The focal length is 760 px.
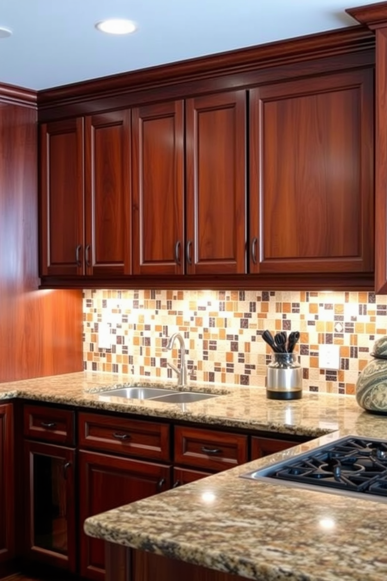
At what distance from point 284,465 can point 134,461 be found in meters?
1.27

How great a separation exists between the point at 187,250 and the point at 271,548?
7.23 feet

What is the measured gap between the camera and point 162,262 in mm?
3621

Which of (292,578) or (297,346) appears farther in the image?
(297,346)

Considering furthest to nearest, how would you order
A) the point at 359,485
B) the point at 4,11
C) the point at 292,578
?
1. the point at 4,11
2. the point at 359,485
3. the point at 292,578

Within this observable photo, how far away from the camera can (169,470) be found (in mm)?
3105

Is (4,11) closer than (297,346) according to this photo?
Yes

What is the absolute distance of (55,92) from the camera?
393cm

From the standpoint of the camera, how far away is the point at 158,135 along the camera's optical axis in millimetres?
3623

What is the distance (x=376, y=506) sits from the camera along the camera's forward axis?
1708 mm

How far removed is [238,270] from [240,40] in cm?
98

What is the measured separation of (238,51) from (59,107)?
3.73ft

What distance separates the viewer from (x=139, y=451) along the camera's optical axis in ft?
10.5

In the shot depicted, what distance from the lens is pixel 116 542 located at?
157 cm

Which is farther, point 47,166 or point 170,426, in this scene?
point 47,166

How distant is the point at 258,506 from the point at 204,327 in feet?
7.09

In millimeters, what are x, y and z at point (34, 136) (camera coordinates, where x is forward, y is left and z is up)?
(4062, 855, 830)

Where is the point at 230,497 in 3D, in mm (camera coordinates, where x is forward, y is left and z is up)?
(1770, -86, -485)

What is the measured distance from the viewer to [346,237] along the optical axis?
120 inches

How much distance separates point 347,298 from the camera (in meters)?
3.39

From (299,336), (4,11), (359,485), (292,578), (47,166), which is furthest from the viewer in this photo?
(47,166)

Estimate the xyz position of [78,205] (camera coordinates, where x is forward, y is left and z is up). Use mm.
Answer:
(3932, 598, 444)

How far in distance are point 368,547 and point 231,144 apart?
2250 millimetres
